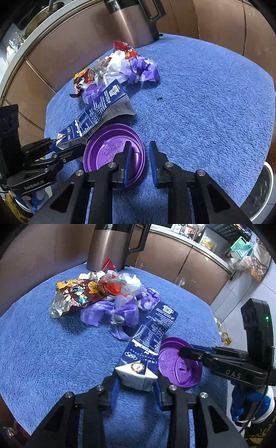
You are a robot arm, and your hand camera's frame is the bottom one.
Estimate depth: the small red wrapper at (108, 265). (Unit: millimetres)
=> Somewhere near 210 millimetres.
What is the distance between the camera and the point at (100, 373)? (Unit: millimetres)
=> It's roughly 131 millimetres from the lens.
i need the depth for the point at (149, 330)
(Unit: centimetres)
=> It's about 12.8 centimetres away.
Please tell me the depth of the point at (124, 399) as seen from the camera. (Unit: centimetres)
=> Around 11.8 centimetres.
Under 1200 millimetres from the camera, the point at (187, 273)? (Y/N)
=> Y
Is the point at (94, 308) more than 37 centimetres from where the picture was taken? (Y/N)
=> N
